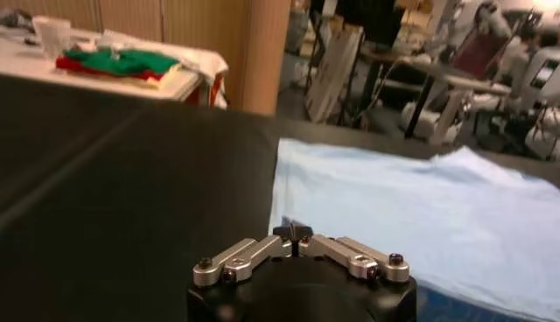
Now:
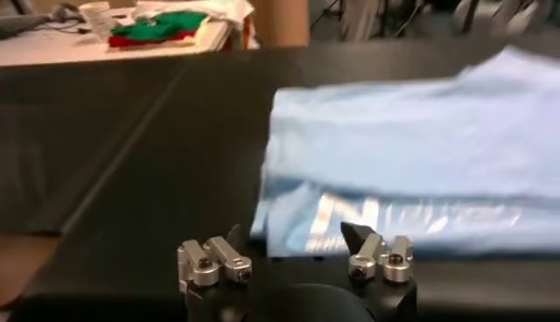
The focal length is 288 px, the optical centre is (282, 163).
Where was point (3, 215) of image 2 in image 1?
out of view
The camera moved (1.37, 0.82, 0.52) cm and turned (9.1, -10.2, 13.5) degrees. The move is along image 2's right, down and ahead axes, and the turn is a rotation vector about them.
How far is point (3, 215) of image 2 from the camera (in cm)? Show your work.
In image 1: out of view, so can't triangulate
Depth by eye ≈ 30.4 cm
